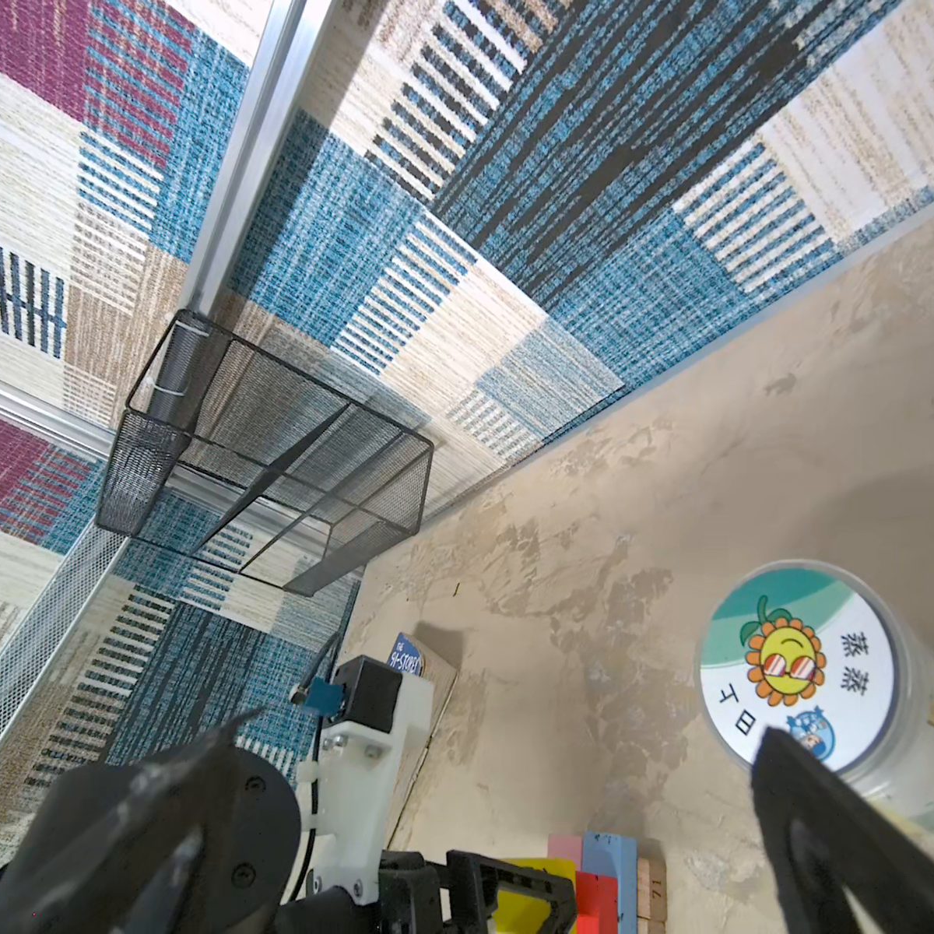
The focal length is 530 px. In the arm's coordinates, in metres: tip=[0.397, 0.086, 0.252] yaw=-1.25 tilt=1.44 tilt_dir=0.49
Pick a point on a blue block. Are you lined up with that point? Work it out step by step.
Blue block: at (611, 854)
Going straight down, the gripper lands: right of the picture
Error right in the picture ≈ -0.150 m
Error up in the picture ≈ 0.056 m
Picture right, in the arm's axes = (cos(yaw), sin(yaw)) = (cos(-1.25), sin(-1.25)) = (0.315, -0.949)
Picture up, in the arm's axes = (-sin(yaw), cos(yaw)) = (0.949, 0.315)
Move = error right × picture right + error up × picture up = -0.150 × (0.315, -0.949) + 0.056 × (0.949, 0.315) = (0.006, 0.160) m
Goal = tip + move = (0.397, 0.086) + (0.006, 0.160) = (0.403, 0.246) m
Distance to move = √(0.006² + 0.160²) = 0.160 m
Lined up (within 0.02 m)? 0.160 ≥ 0.02, so no
